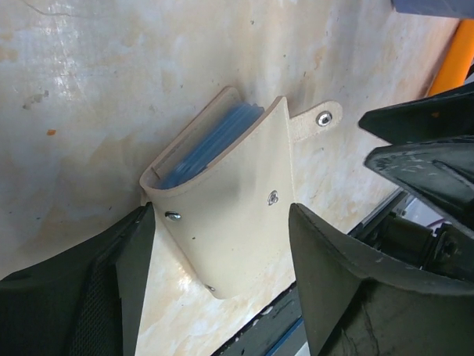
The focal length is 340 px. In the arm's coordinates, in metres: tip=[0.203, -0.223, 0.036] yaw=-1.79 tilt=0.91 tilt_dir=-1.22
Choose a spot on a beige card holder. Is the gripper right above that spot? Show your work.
Beige card holder: at (222, 211)
Where the gripper would land: (212, 208)
Error right in the image ≈ 0.006 m
Error up in the image ≈ -0.005 m
Image right, in the arm's axes = (cos(yaw), sin(yaw)) = (cos(-1.79), sin(-1.79)) = (-0.217, -0.976)
Image up, in the arm's axes = (-sin(yaw), cos(yaw)) = (0.976, -0.217)
Move = error right × image right + error up × image up = 0.006 × (-0.217, -0.976) + (-0.005) × (0.976, -0.217) = (-0.006, -0.005) m
Goal = tip + move = (0.203, -0.223) + (-0.006, -0.005) = (0.197, -0.228) m
Distance to move = √((-0.006)² + (-0.005)²) = 0.008 m
Lined up (within 0.02 m)? 0.008 < 0.02, so yes
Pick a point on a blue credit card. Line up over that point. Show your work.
Blue credit card: at (242, 115)
Where the gripper would land: (212, 208)
Error right in the image ≈ 0.033 m
Error up in the image ≈ 0.034 m
Image right, in the arm's axes = (cos(yaw), sin(yaw)) = (cos(-1.79), sin(-1.79)) = (-0.217, -0.976)
Image up, in the arm's axes = (-sin(yaw), cos(yaw)) = (0.976, -0.217)
Move = error right × image right + error up × image up = 0.033 × (-0.217, -0.976) + 0.034 × (0.976, -0.217) = (0.026, -0.040) m
Goal = tip + move = (0.203, -0.223) + (0.026, -0.040) = (0.229, -0.263) m
Distance to move = √(0.026² + (-0.040)²) = 0.048 m
Lined up before moving (within 0.02 m)? 0.048 ≥ 0.02, so no
